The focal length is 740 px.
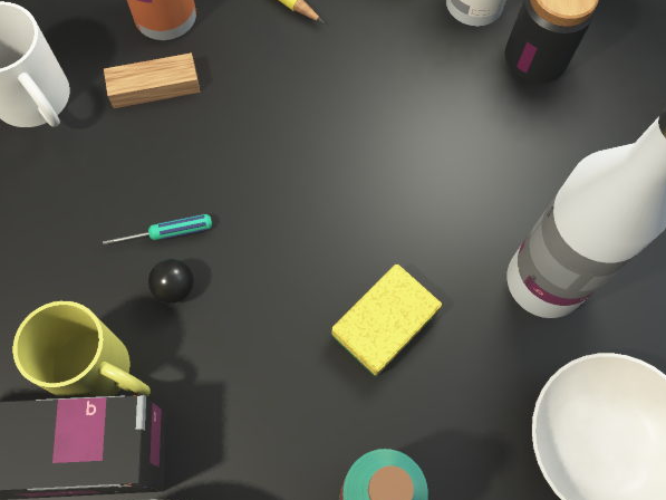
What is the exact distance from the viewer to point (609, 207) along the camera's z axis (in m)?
0.50

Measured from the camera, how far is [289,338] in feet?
2.23

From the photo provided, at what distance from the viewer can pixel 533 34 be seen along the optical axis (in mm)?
717

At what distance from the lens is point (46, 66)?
0.70 meters

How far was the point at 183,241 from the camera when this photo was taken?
71.1 cm

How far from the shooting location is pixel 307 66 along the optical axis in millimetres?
785

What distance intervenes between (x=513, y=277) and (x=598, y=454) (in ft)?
0.56

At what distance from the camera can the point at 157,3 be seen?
2.411 ft

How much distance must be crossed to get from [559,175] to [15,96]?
1.747 ft

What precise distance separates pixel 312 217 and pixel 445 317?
0.16m

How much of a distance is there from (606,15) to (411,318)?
0.43 meters

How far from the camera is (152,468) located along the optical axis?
0.59 m

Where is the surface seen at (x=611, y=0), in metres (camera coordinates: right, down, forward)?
(0.312, -0.279, 0.825)

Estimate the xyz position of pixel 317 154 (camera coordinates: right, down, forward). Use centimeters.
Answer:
(-1.6, -9.6, 74.8)

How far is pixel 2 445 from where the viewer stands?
55.1 centimetres

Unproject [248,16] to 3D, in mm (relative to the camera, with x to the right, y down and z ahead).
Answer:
(-92, -253, 807)
